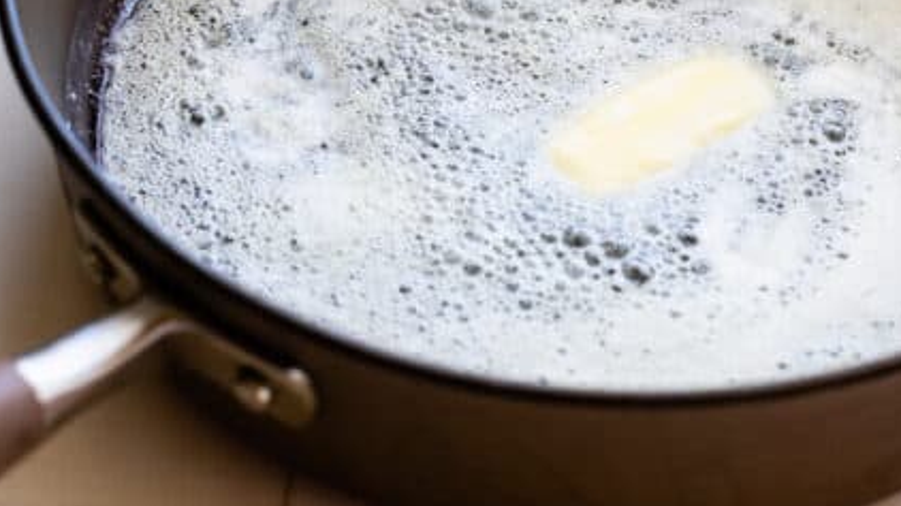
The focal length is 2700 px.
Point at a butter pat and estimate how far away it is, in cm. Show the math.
Location: (658, 122)
Endpoints: (556, 167), (765, 75)
Size in pixels = √((765 - 556)² + (167 - 75)²) = 228 px
True size ≈ 5.2 cm
Distance = focal length × true size / size in pixels = 2700 × 5.2 / 228 = 61.6 cm
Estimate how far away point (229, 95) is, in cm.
61.8
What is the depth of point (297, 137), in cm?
60.7
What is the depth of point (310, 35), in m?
0.633
